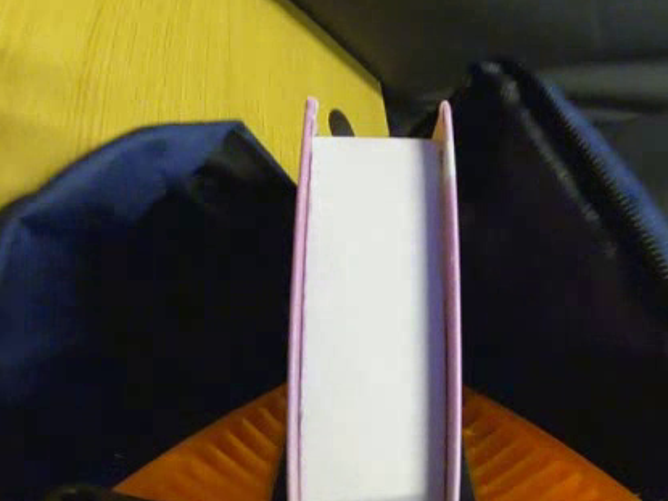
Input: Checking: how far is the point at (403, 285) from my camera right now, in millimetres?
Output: 112 mm
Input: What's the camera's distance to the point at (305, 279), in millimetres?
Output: 112 mm
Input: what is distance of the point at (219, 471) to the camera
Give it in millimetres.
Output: 98 mm
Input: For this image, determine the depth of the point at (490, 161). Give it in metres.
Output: 0.146 m
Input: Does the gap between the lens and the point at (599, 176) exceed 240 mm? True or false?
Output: false
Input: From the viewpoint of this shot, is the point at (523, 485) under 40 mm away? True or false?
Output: false
